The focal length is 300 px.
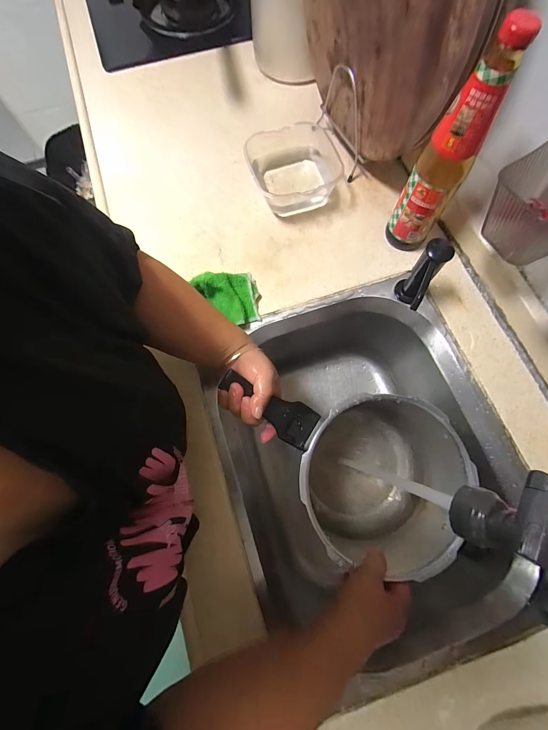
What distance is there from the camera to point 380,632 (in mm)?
300

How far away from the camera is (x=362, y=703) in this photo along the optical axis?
1.143 feet

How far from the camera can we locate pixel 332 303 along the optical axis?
505 mm

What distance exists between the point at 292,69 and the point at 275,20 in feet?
0.271

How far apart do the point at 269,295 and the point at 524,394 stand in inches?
16.44

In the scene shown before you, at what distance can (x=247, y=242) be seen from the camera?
1.784 ft

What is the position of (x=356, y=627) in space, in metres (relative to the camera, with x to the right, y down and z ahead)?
(0.079, 0.250, 0.290)

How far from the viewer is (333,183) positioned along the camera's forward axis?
0.500 meters

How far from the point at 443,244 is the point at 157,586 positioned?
497 mm

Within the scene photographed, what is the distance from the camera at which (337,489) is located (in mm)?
494

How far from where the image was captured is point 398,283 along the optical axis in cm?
51.5

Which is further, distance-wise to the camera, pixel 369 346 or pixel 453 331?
pixel 369 346

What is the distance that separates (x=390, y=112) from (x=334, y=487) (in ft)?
1.949

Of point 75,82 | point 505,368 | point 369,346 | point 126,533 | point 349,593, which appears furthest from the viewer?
point 75,82

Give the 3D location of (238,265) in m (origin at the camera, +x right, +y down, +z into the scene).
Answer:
(-0.062, -0.174, 0.525)

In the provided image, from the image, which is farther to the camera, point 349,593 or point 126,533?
point 349,593

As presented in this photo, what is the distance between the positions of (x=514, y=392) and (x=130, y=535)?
20.65 inches

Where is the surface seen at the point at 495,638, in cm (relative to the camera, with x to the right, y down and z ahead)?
(26.6, 32.9, 36.5)

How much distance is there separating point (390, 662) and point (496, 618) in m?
0.143

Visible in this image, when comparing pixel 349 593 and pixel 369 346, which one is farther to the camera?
pixel 369 346

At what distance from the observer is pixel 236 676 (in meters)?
0.266

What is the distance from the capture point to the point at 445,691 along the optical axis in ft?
1.140

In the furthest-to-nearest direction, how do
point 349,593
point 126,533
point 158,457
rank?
1. point 349,593
2. point 158,457
3. point 126,533
